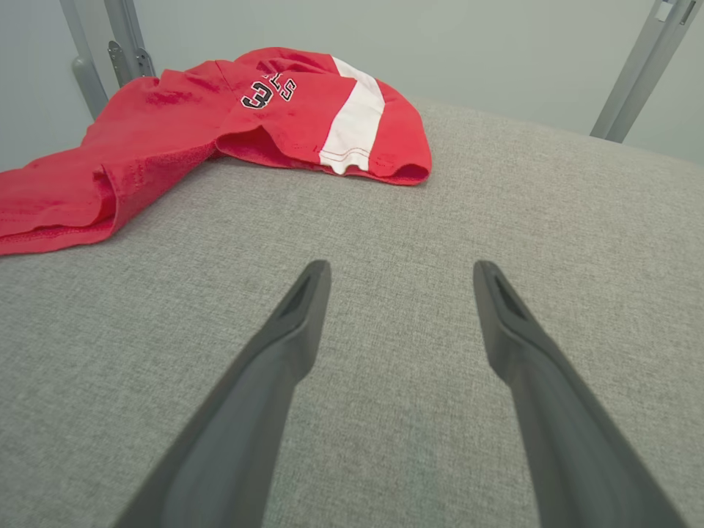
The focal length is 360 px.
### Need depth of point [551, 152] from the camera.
Approximately 30.8 cm.

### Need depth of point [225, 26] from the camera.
Approximately 71.3 cm.

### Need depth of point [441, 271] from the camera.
Approximately 19.7 cm.

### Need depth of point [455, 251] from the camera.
Approximately 20.8 cm.

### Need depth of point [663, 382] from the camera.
Approximately 15.5 cm.

